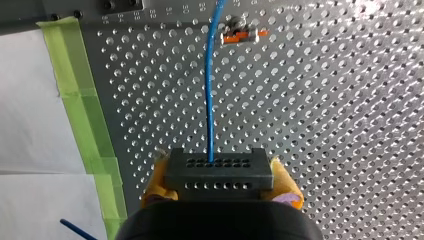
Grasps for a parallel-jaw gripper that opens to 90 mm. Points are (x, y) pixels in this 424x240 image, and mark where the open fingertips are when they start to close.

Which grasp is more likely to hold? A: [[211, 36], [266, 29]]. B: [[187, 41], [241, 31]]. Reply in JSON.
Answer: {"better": "A", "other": "finger_hits_object"}

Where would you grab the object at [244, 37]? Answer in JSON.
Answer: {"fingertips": [[236, 12], [240, 53]]}

